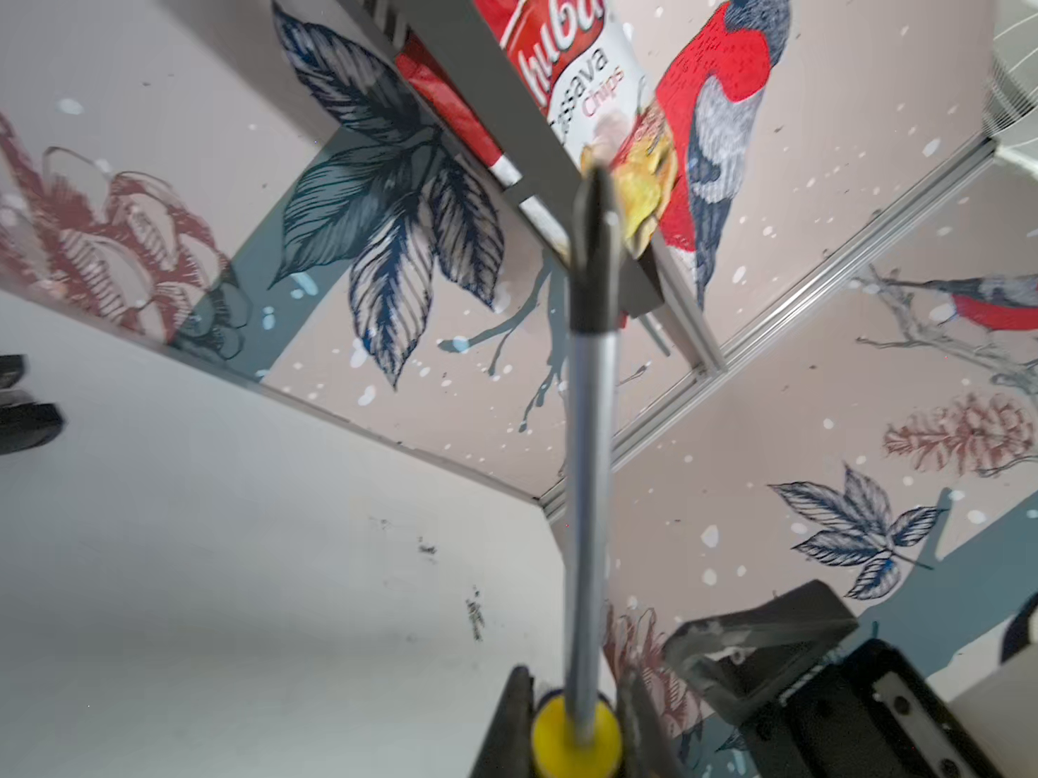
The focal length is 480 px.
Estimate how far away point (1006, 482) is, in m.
0.614
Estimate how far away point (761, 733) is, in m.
0.192
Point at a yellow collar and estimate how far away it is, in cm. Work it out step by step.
Location: (576, 747)
Edge pixels: (532, 757), (623, 750)
Size in the image = √((623 - 532)² + (757 - 750)²) = 91 px
Physical size ≈ 1.3 cm
Depth = focal length · physical size / size in the image = 480 · 1.3 / 91 = 6.9 cm
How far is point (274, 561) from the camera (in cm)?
38.8
